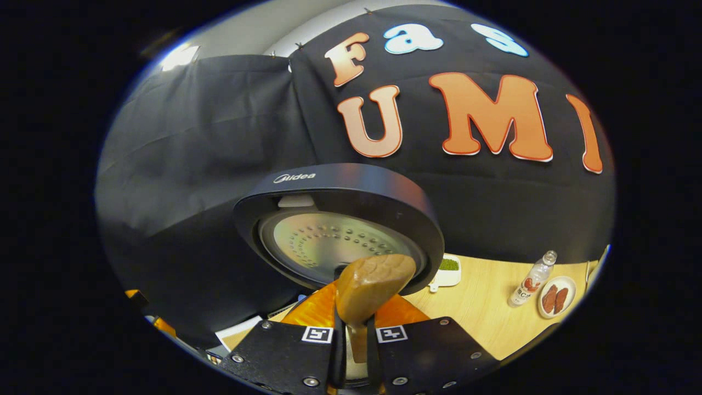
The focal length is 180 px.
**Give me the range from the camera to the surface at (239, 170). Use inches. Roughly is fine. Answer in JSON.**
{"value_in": 31}

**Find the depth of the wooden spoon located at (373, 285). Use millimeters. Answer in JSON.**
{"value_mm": 74}

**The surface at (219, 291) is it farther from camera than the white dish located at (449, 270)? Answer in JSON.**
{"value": true}

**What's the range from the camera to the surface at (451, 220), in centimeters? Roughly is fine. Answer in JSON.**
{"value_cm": 56}

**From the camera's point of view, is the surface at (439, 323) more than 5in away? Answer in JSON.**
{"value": false}

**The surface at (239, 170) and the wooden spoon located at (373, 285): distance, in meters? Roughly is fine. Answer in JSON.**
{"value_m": 0.97}

